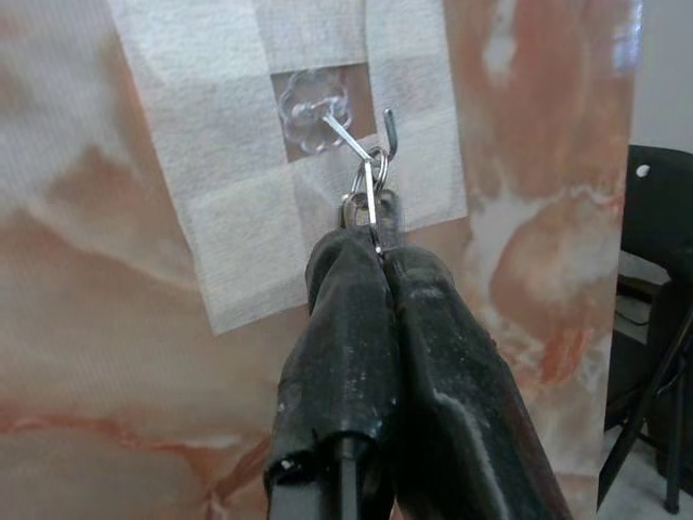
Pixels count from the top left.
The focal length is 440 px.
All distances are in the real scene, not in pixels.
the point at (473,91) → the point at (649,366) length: 87.4 centimeters
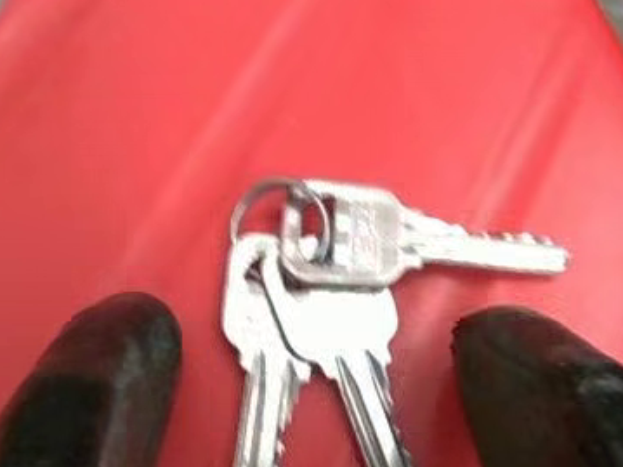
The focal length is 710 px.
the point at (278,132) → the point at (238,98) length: 1.1 centimeters
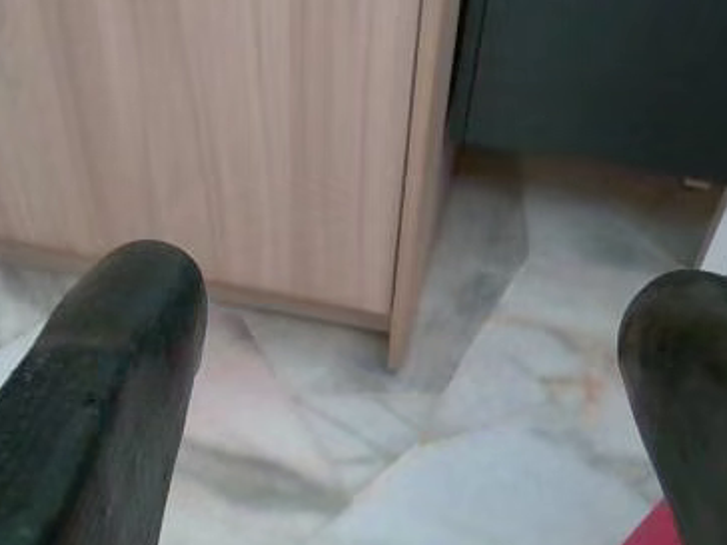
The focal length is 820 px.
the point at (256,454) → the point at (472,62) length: 47.9 centimeters
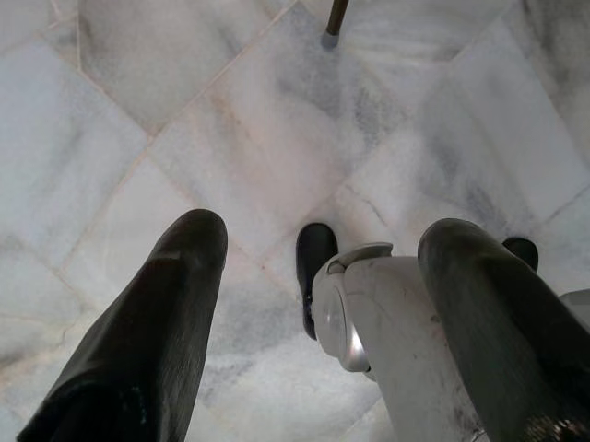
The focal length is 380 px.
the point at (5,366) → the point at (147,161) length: 44.3 centimeters
